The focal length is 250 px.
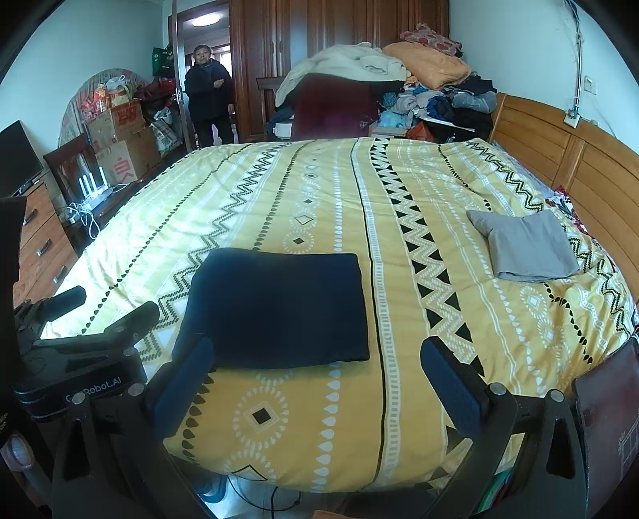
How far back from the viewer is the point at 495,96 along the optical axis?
1.01 m

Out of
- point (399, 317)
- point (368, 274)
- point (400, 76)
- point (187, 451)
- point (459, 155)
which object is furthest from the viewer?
point (400, 76)

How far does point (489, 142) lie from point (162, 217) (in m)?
1.81

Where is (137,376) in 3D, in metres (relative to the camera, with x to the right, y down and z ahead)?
(-0.092, 0.056, 0.089)

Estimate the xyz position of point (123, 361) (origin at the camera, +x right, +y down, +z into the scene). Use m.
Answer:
(-0.097, 0.048, 0.085)

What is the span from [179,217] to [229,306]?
1.466 ft

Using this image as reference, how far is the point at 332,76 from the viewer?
127.3 cm

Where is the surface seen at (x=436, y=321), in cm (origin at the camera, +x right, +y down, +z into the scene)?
(21.5, 10.3, 40.6)

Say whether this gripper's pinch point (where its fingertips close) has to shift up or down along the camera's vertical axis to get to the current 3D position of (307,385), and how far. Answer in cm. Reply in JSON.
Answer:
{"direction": "down", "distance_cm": 13.7}

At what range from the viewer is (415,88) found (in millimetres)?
1331

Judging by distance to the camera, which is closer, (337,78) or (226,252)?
(226,252)

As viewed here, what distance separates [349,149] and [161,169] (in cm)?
145.1

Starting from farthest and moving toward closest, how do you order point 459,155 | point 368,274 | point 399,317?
point 459,155
point 368,274
point 399,317

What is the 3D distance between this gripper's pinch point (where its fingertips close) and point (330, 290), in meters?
0.28

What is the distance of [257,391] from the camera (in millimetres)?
310

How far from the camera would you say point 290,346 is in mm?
337

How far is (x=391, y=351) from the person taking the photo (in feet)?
1.20

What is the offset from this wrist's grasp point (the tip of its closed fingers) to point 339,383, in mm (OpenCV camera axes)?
(29, 136, 196)

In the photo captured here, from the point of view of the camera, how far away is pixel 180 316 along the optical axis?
392 mm

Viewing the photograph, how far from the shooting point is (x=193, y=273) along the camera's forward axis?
47.9 cm

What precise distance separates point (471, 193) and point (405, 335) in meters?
0.71

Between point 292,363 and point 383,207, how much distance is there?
554 millimetres

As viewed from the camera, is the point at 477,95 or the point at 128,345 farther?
the point at 477,95

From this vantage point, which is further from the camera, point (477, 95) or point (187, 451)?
point (477, 95)

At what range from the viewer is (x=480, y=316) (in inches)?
15.91

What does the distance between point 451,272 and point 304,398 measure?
0.42 m

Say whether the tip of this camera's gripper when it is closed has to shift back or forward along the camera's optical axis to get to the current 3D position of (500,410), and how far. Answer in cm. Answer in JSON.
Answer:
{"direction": "back", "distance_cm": 7.7}
